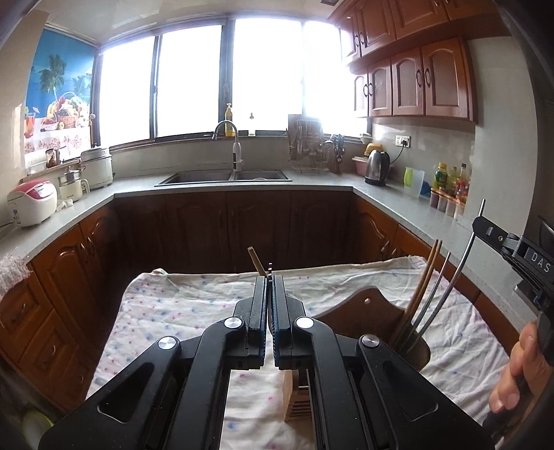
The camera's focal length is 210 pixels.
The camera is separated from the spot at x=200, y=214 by 111 centimetres.
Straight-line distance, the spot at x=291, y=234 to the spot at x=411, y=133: 113 centimetres.
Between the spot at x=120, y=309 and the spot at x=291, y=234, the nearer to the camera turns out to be the spot at x=120, y=309.
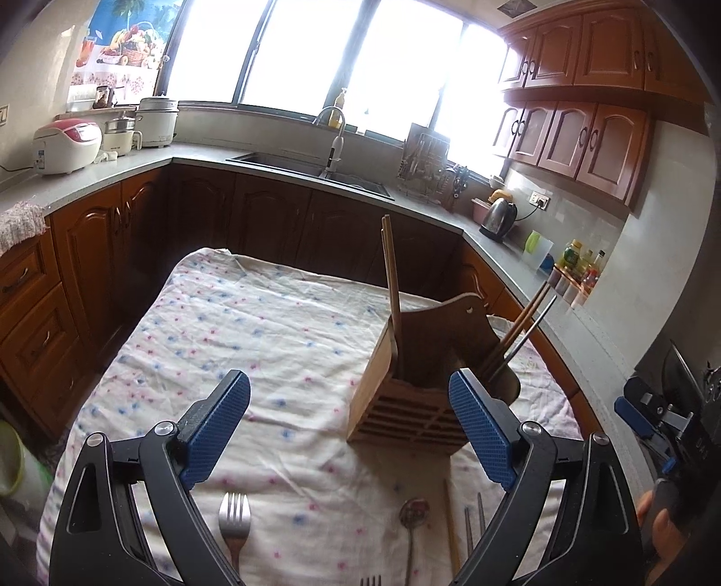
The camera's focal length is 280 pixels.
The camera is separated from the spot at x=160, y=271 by 123 centimetres.
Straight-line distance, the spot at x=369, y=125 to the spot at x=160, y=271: 154 centimetres.
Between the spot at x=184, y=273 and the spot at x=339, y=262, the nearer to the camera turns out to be the spot at x=184, y=273.
